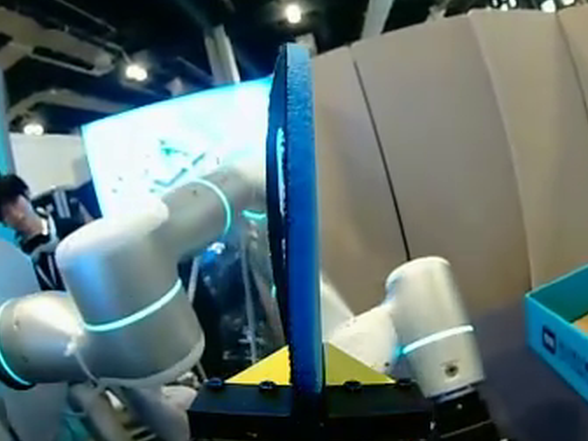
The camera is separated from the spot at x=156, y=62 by 5.027 meters.
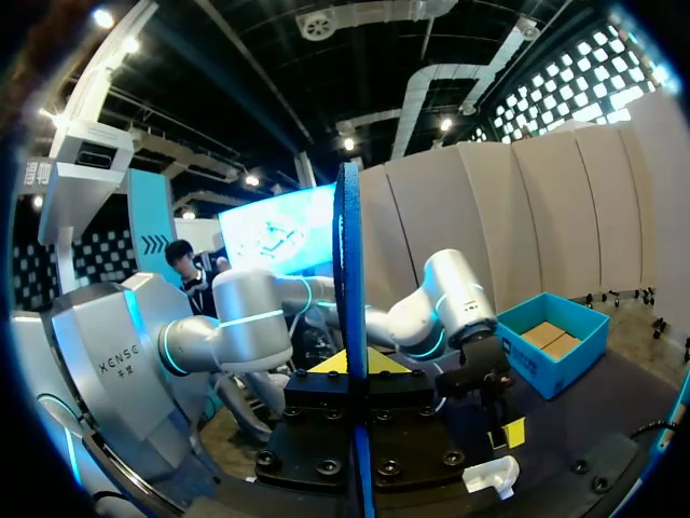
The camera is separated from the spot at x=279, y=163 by 6.115 meters.
